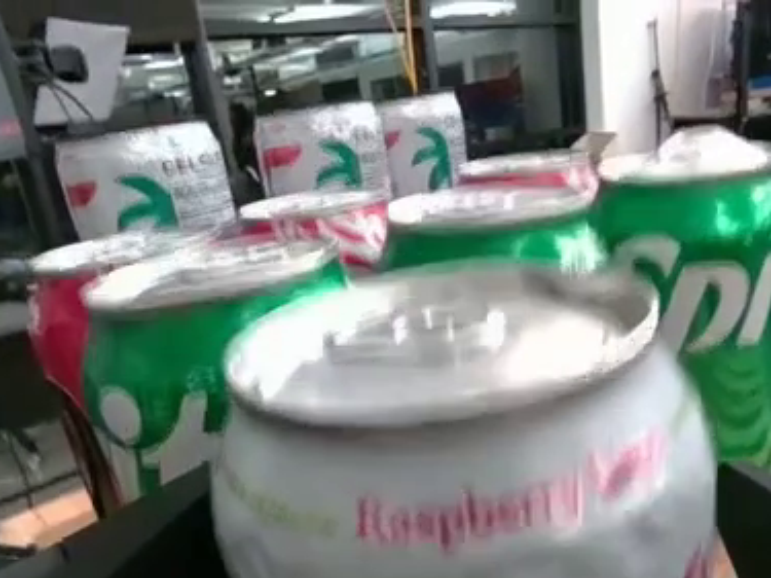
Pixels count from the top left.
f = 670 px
To widen the gap between the green can at pixel x=698, y=214 and the red can at pixel x=342, y=217 by moving only the red can at pixel x=342, y=217, should it be shoved left or right in the image?
Answer:
Left.
In a photo editor, should I drag the red can at pixel x=342, y=217 right or left to bring it horizontally closer to the green can at pixel x=698, y=214?
Answer:
Right.
